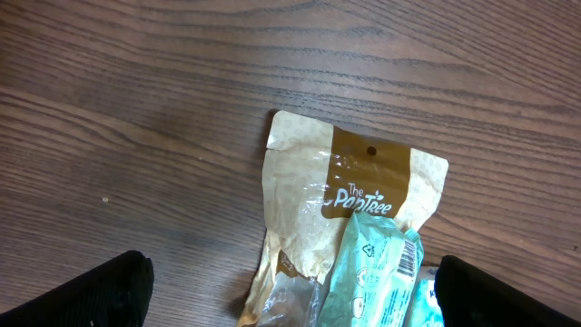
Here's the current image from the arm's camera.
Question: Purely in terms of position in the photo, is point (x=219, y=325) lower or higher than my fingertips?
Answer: lower

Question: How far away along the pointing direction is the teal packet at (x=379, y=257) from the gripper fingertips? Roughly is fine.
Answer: 0.08 meters

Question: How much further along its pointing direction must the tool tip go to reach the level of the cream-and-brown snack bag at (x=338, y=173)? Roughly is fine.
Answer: 0.11 meters

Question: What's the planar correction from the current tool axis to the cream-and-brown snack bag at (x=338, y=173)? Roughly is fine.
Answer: right: 0.03 meters, then down: 0.02 meters

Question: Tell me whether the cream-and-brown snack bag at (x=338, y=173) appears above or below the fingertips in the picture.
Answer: above

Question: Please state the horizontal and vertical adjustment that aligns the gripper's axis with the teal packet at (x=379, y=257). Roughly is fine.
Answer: right: 0.06 meters, then down: 0.07 meters

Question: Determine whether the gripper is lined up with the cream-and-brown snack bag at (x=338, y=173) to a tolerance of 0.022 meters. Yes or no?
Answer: no

